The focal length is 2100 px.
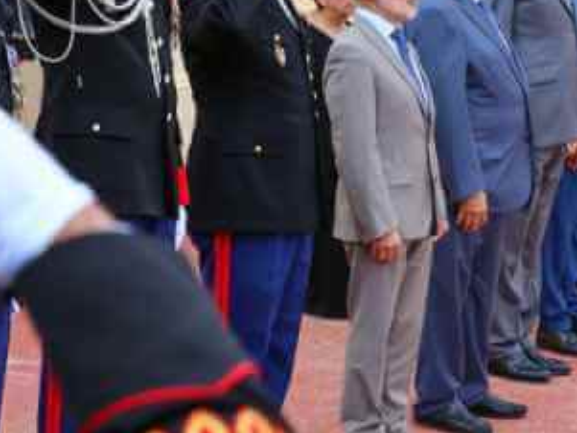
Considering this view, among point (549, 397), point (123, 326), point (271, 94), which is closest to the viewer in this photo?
point (123, 326)

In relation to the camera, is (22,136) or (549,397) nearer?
(22,136)

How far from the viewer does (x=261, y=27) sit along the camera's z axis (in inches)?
228

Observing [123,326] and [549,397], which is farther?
[549,397]

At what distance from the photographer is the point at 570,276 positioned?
8393 millimetres

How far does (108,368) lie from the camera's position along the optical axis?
52.4 inches

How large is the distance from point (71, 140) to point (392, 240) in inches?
50.1

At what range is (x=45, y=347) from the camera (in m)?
1.34

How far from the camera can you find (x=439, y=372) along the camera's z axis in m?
7.02

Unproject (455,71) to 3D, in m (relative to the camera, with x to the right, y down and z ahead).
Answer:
(0.55, -0.47, 6.86)

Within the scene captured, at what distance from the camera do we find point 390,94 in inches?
250

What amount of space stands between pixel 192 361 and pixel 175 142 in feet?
13.8

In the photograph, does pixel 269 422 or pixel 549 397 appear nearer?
pixel 269 422

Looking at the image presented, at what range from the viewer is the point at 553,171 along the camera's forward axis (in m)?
7.95

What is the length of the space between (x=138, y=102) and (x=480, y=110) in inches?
80.1

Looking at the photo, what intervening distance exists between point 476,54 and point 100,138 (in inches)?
82.0

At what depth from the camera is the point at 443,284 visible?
698 centimetres

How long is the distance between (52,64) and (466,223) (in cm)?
193

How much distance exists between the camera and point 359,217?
20.7ft

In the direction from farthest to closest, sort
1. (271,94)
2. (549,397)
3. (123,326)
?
(549,397) → (271,94) → (123,326)

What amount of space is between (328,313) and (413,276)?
0.96ft

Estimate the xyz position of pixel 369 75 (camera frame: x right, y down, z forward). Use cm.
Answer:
(24, -42, 628)

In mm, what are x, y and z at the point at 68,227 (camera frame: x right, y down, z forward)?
(-141, 7, 1358)
